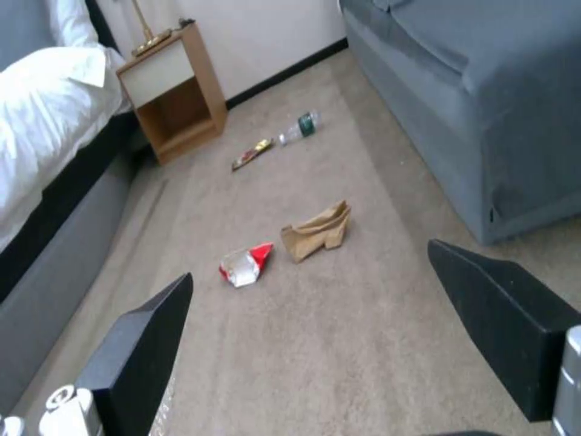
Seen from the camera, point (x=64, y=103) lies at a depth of 1174mm.
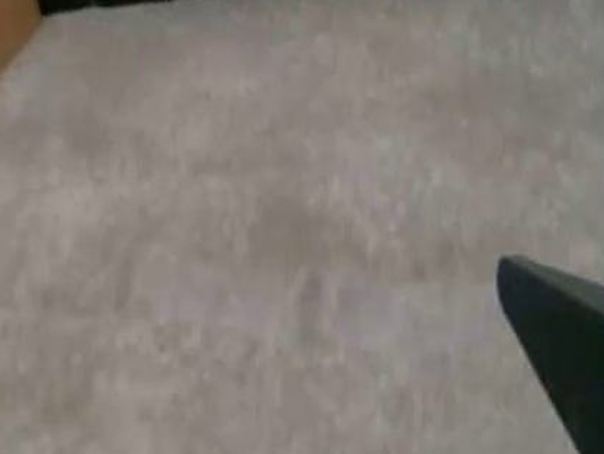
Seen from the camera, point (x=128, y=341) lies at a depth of 442mm.
